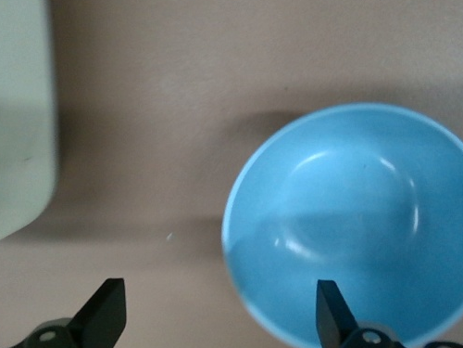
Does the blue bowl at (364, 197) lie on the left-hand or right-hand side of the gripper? right
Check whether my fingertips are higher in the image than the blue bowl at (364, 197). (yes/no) no
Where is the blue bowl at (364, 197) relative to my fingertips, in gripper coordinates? right by 8.4 cm, up by 4.0 cm, forward by 5.8 cm
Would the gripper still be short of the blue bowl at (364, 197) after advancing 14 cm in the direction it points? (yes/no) no
